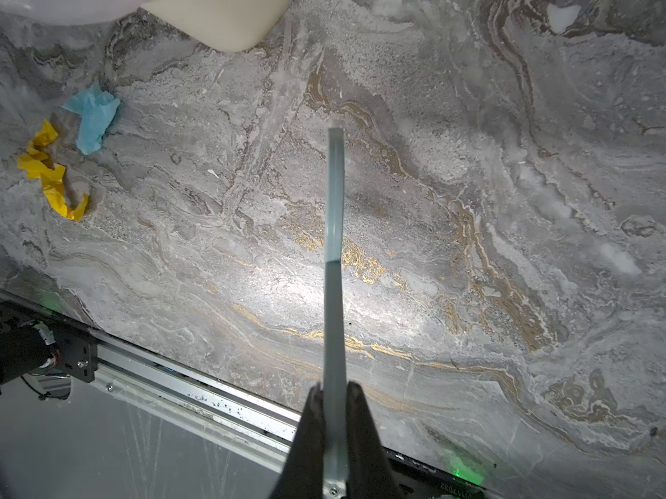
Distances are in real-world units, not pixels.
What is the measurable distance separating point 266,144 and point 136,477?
1.706ft

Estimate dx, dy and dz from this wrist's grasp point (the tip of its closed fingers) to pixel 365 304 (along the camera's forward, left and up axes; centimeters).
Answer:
(19.4, -3.4, -0.4)

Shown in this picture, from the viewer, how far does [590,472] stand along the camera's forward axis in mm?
259

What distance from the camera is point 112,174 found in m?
0.349

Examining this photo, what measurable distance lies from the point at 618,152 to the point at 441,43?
15.6 cm

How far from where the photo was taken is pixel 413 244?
264 millimetres

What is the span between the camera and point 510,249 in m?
0.242

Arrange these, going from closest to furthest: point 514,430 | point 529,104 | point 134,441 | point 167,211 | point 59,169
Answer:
1. point 529,104
2. point 514,430
3. point 167,211
4. point 59,169
5. point 134,441

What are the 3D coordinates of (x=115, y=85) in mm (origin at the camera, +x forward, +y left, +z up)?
(322, 253, 180)

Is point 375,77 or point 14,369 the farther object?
point 14,369

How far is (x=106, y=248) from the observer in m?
0.376

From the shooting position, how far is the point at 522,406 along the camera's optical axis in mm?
265

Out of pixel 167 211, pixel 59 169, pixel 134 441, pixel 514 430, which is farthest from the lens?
pixel 134 441

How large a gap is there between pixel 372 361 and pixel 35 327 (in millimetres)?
496

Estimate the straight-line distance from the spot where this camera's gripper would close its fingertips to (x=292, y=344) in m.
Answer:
0.238

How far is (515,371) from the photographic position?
0.856ft

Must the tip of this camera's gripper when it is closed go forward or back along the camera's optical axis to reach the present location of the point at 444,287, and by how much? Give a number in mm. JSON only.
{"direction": "forward", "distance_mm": 168}

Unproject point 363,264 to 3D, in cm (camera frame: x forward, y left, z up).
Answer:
(28.2, -3.0, -1.4)

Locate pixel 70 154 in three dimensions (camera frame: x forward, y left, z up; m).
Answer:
(0.361, 0.342, 0.117)

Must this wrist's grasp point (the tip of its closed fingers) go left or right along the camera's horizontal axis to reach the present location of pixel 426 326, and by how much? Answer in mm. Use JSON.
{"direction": "right", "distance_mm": 93}

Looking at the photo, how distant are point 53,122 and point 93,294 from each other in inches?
8.66

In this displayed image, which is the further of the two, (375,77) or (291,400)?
(291,400)

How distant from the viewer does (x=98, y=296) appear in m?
0.397

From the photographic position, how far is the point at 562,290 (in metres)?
0.237

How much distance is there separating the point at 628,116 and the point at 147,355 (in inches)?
22.07

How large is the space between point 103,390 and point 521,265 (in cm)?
57.1
